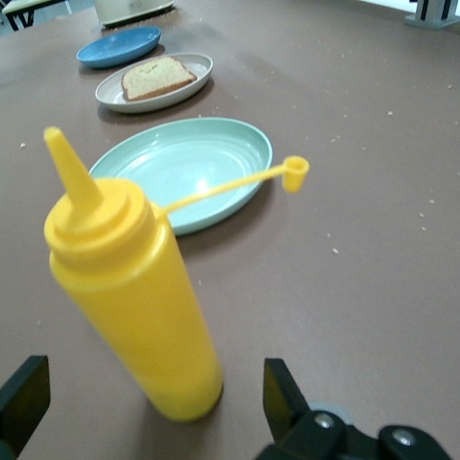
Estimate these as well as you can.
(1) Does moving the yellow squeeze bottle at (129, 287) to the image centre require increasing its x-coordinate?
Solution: yes
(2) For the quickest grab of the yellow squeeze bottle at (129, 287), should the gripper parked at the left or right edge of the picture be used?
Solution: left
